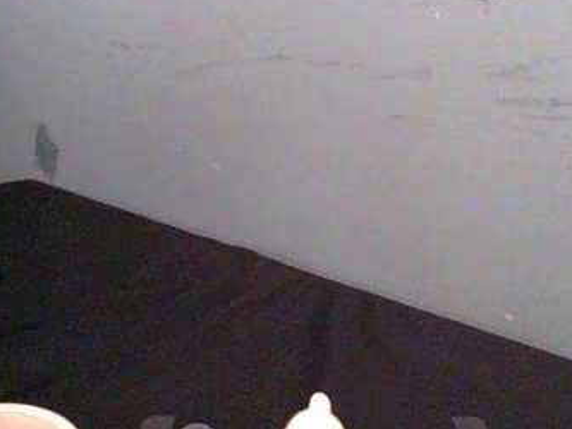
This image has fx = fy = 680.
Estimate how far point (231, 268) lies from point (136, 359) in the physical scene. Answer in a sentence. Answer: That's roughly 0.140m.
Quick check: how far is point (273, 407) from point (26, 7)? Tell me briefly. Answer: Just about 0.575m.
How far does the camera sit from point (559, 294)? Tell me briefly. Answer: Roughly 0.423m from the viewpoint.
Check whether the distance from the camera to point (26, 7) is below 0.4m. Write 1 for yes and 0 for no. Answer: 0
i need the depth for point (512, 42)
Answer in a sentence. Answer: Point (512, 42) sits about 0.387m away.
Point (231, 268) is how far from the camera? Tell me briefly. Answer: 0.589m.
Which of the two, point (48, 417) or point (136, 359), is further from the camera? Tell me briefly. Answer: Point (136, 359).
